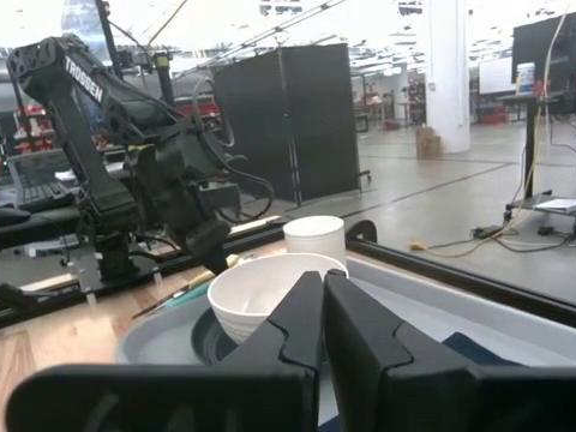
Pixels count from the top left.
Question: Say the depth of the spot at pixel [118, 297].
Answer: about 62.0 centimetres

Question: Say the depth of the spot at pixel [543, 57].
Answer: about 273.6 centimetres

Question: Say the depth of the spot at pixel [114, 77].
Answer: about 53.5 centimetres

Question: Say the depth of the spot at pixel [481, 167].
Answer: about 460.6 centimetres

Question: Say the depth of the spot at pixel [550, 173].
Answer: about 375.3 centimetres

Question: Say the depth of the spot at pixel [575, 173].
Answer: about 366.6 centimetres

